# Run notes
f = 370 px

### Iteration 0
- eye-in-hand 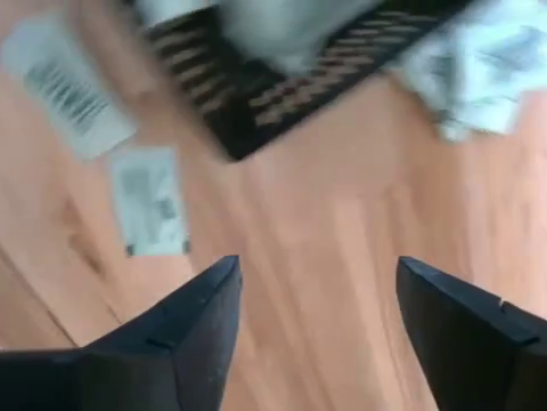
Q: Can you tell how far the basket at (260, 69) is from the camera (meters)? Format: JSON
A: {"estimate_m": 0.164}
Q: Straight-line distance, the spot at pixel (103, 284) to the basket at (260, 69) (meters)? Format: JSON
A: {"estimate_m": 0.153}

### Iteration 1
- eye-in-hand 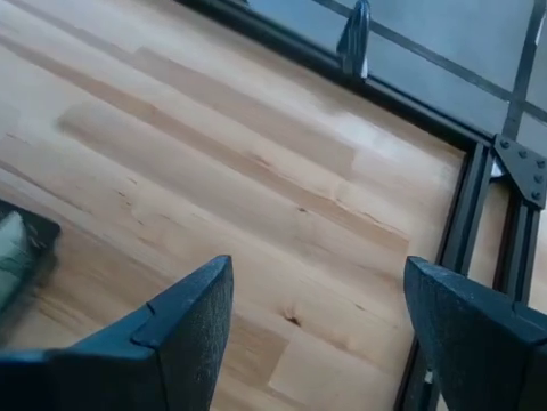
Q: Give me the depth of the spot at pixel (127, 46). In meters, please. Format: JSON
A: {"estimate_m": 0.350}
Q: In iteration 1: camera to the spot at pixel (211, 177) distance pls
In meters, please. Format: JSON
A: {"estimate_m": 0.309}
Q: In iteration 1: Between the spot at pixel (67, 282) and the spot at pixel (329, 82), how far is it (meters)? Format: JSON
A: {"estimate_m": 0.290}
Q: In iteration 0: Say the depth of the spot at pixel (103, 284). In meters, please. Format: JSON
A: {"estimate_m": 0.220}
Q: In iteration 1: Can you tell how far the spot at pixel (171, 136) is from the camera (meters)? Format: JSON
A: {"estimate_m": 0.319}
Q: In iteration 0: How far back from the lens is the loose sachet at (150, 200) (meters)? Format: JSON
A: {"estimate_m": 0.202}
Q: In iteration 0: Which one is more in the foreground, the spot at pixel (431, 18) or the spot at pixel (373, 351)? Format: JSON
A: {"estimate": "spot at pixel (431, 18)"}
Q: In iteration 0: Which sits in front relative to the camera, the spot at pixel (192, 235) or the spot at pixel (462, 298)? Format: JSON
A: {"estimate": "spot at pixel (462, 298)"}
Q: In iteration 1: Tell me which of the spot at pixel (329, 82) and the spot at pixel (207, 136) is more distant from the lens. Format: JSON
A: {"estimate": "spot at pixel (329, 82)"}
